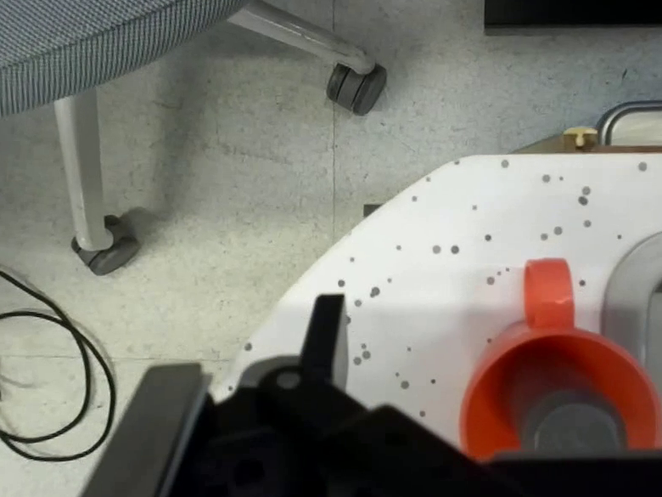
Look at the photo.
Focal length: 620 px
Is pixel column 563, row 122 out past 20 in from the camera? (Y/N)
Y
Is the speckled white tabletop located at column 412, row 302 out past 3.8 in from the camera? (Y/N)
Y
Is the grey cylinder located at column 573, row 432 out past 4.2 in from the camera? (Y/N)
Y
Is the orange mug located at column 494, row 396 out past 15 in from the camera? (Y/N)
N
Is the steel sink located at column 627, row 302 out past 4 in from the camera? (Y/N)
Y
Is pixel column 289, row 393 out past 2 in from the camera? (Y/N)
Y
